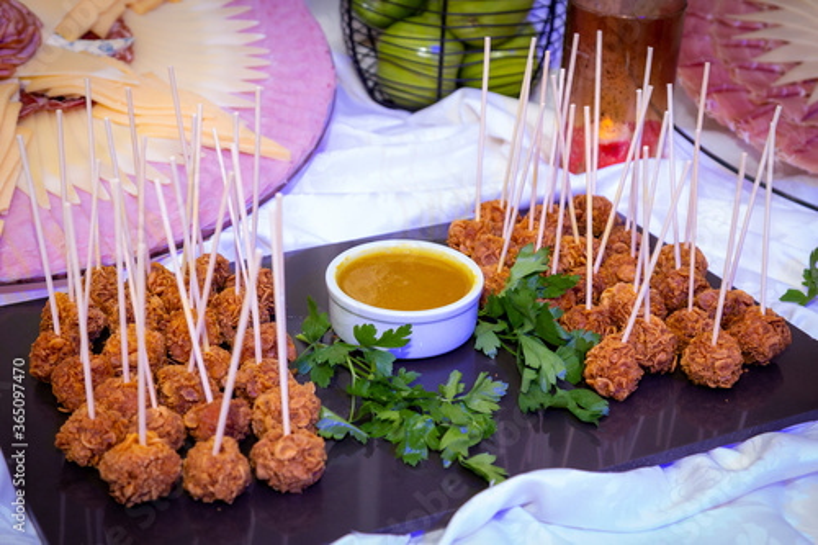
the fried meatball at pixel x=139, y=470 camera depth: 612 millimeters
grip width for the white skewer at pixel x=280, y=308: 4 millimeters
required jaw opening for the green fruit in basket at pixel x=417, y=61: 74 millimeters
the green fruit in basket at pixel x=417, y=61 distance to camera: 1013 millimeters
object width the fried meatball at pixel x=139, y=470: 37 millimeters
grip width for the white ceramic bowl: 81 millimeters
